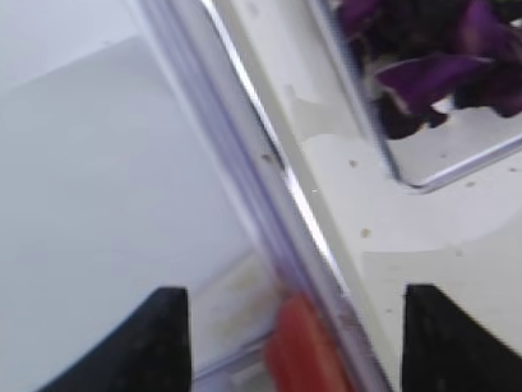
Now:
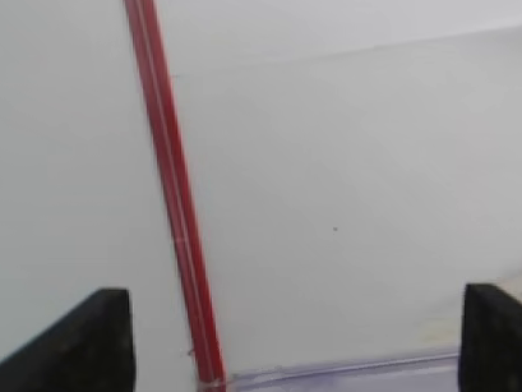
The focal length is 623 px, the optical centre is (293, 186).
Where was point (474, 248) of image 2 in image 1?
[146, 279]
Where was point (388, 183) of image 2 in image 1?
[28, 244]
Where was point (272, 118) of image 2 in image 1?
out of view
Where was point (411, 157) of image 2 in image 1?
[40, 213]
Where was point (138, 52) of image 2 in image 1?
out of view
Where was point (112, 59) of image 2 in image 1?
out of view
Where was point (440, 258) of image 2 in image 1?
[117, 299]
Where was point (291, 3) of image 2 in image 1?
out of view
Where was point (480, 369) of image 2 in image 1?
on the gripper
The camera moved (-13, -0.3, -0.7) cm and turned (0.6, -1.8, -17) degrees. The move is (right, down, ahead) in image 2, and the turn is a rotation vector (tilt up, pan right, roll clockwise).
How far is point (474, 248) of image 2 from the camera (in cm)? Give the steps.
Match in image 1: (146, 279)
Lens distortion: small
With the camera's turn undone = (146, 279) rotated by (-0.6, 1.8, 17) degrees = (145, 241)
Shift in x = 145 - 474 = -329 px
Pixels from centre = 145 - 293 = -148 px
Depth = (focal length × move right - pixels from centre × move ahead) / shift = (623 × (-13) - (-148) × (-0.7)) / (-329) = (-8099 - 103.6) / (-329) = -8202.6 / (-329) = 24.9 cm
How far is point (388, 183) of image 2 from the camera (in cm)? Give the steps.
Match in image 1: (28, 244)
Lens distortion: small
With the camera's turn undone = (28, 244) rotated by (-0.6, 1.8, 17) degrees = (44, 174)
Shift in x = 44 - 388 = -344 px
Pixels from centre = 44 - 293 = -249 px
Depth = (focal length × move right - pixels from centre × move ahead) / shift = (623 × (-13) - (-249) × (-0.7)) / (-344) = (-8099 - 174.3) / (-344) = -8273.3 / (-344) = 24.1 cm
